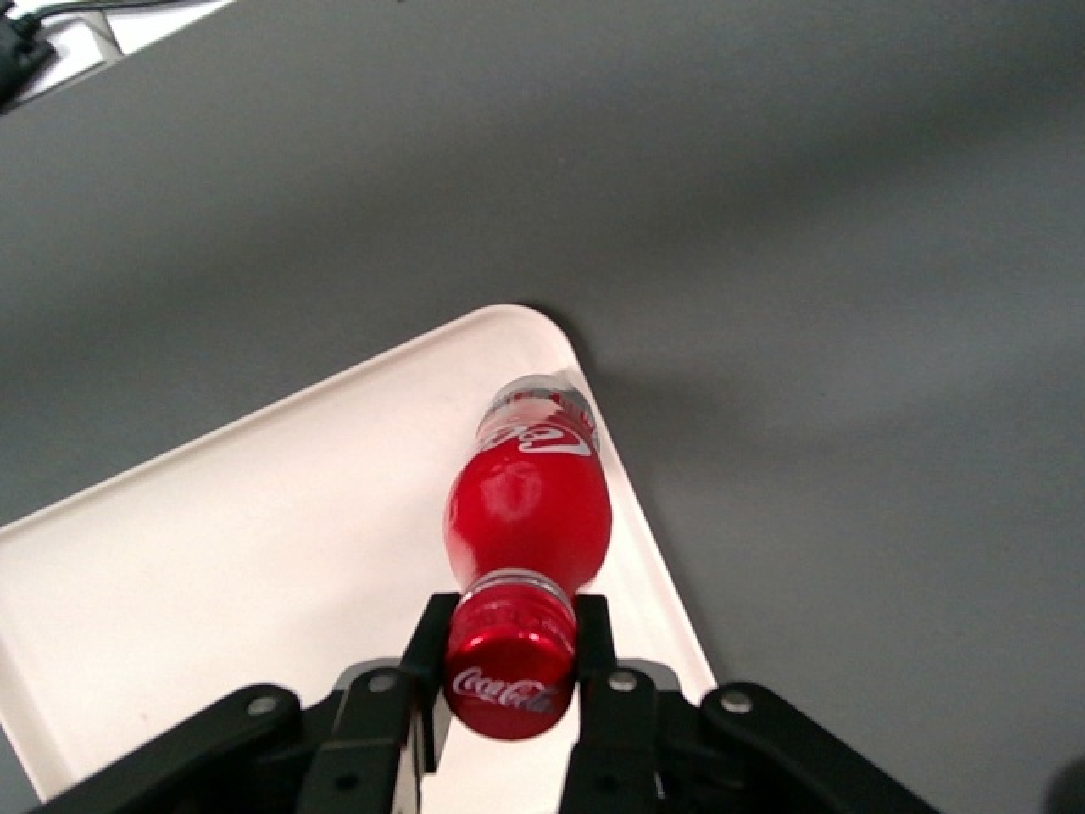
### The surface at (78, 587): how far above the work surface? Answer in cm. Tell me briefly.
Its height is 0.0cm.

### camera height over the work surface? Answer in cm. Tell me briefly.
The camera is at 32.0cm.

